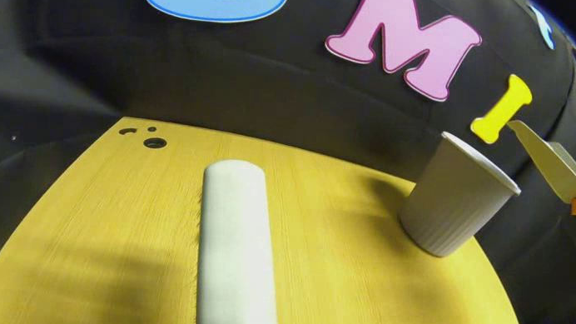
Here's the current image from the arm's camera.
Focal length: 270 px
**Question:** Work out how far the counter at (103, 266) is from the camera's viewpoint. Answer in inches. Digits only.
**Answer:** 9.7

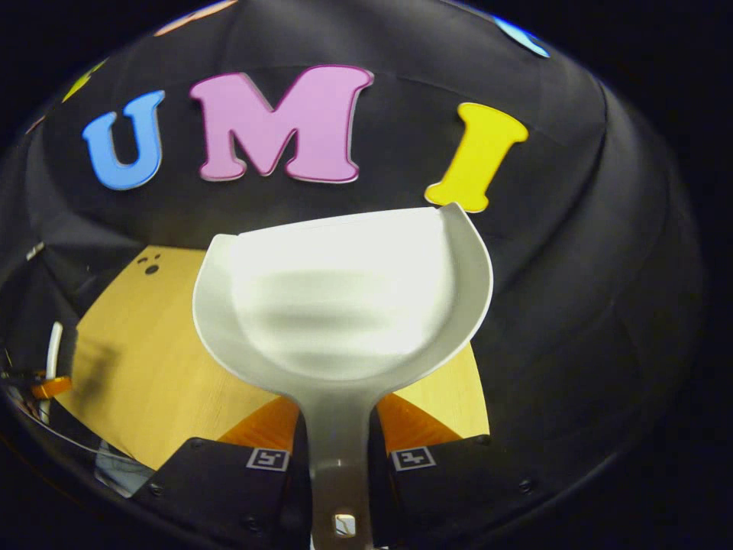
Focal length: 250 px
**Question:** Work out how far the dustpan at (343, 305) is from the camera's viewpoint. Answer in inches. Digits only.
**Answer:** 6.4

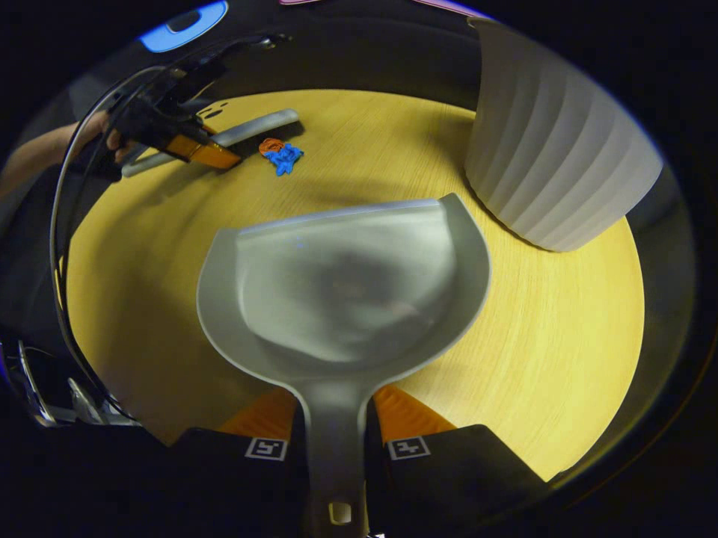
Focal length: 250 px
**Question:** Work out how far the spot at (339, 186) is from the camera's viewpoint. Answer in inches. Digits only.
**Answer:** 9.5

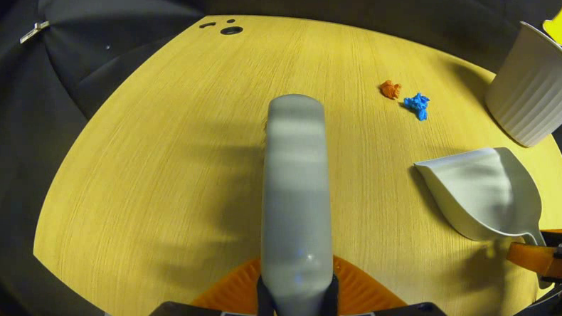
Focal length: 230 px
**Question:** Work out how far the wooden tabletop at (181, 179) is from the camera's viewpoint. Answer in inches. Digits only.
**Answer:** 9.2

